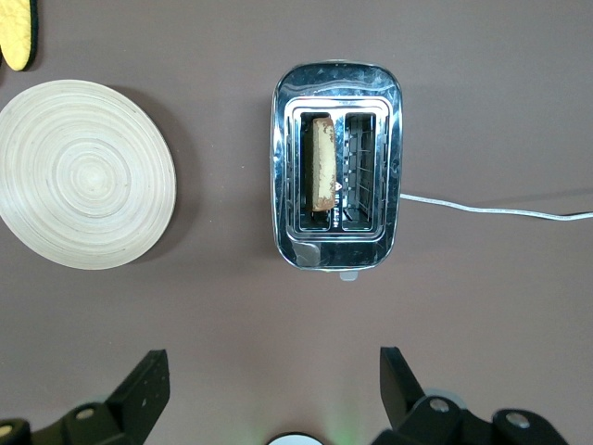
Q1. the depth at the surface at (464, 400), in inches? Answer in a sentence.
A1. The surface at (464, 400) appears at a camera distance of 27.1 in.

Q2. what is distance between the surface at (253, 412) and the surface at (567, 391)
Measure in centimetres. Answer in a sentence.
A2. The vector from the surface at (253, 412) to the surface at (567, 391) has a length of 60.7 cm.

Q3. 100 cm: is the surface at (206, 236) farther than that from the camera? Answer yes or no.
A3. no

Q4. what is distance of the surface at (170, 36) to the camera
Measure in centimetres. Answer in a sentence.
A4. From the lens, the surface at (170, 36) is about 56.1 cm away.

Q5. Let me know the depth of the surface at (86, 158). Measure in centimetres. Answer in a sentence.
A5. From the lens, the surface at (86, 158) is about 58.8 cm away.

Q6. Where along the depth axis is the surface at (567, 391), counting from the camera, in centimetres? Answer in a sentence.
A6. The estimated depth of the surface at (567, 391) from the camera is 68.3 cm.

